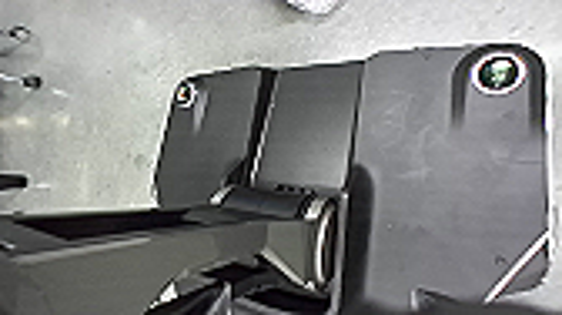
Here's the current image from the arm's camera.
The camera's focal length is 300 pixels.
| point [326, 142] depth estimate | 51.0 centimeters |
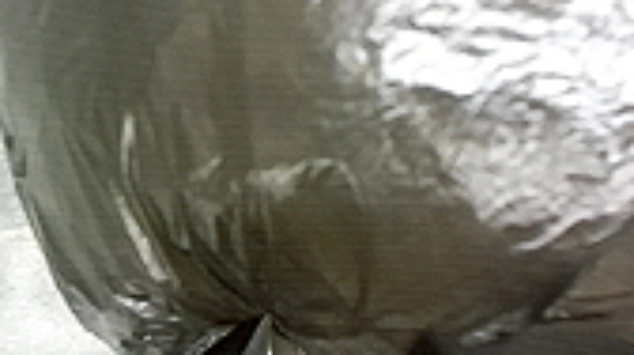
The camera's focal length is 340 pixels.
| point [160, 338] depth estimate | 13.8 centimeters |
